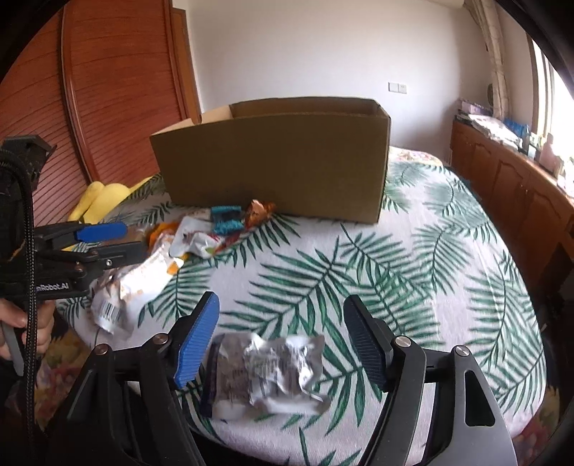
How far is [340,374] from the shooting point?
12.2 centimetres

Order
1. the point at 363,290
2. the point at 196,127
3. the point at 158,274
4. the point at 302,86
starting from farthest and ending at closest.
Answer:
the point at 302,86, the point at 196,127, the point at 158,274, the point at 363,290

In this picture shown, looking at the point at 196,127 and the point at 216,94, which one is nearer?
the point at 196,127

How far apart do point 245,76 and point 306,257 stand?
84.59 inches

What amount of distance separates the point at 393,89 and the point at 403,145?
55.4cm

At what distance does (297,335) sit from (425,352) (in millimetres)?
99

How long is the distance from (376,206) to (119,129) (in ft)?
3.460

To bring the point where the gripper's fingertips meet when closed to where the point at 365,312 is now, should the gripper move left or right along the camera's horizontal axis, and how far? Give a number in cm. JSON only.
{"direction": "right", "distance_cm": 3.7}

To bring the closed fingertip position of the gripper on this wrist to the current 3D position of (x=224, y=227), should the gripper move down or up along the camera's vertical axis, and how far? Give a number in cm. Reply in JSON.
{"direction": "up", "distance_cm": 4.8}

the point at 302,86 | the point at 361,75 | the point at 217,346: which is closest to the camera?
the point at 217,346

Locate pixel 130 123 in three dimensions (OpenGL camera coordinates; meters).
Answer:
(-0.700, 0.531, -0.751)

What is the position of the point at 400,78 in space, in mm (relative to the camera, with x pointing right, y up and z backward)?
(1039, 1379, -1330)

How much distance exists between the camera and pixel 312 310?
6.51 inches

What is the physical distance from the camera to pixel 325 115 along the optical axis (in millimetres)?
174

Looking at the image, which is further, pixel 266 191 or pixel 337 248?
pixel 266 191

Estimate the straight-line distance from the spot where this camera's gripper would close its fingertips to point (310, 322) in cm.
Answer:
4.5

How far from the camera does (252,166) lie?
0.236 meters

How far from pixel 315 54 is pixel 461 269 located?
2037mm

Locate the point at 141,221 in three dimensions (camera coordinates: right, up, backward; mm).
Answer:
(-221, 26, -302)

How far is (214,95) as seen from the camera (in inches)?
72.49

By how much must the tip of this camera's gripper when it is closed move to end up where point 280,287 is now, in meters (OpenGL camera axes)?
(-0.002, -0.006, -0.058)

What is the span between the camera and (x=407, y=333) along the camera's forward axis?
5.33 inches

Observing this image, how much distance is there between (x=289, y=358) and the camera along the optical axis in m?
0.119

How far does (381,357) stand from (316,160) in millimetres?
186

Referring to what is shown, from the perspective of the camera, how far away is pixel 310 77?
156.4 centimetres

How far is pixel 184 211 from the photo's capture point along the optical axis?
0.999 ft
